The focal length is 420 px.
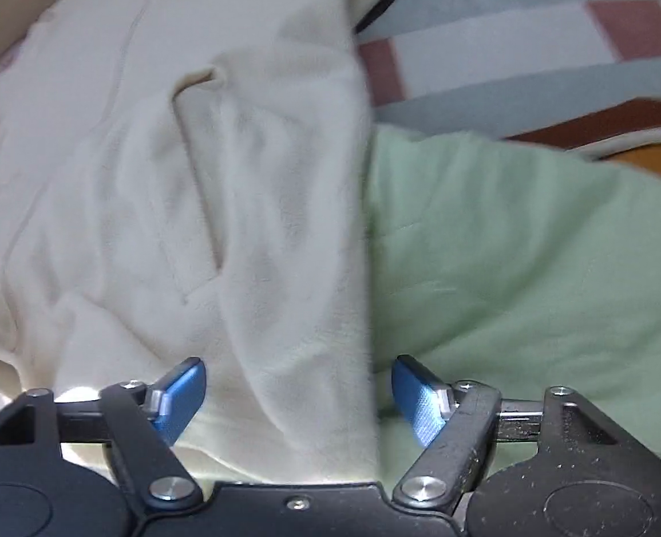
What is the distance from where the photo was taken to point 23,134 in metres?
0.350

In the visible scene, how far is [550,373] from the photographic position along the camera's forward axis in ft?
0.478

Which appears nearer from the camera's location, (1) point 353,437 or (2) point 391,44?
(1) point 353,437

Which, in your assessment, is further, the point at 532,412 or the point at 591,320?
the point at 591,320

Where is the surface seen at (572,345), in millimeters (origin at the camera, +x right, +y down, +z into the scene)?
(93, 29, 144)

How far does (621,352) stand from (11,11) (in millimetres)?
925

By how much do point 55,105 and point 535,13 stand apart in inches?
16.16

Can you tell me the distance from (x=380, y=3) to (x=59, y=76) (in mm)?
334

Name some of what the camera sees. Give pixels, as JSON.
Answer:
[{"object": "pale green garment", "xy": [560, 261]}]

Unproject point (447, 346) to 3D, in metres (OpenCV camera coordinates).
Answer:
(0.047, 0.031, 0.164)

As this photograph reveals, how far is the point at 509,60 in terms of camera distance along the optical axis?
18.3 centimetres

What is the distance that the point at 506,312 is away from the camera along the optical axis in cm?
15.7

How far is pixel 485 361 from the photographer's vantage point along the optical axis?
0.156 m

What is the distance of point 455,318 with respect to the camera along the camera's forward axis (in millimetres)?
163

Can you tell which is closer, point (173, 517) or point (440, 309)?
point (173, 517)

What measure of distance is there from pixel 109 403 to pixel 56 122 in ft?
1.176

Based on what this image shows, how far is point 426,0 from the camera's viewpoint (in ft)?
0.695

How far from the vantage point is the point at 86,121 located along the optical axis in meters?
0.298
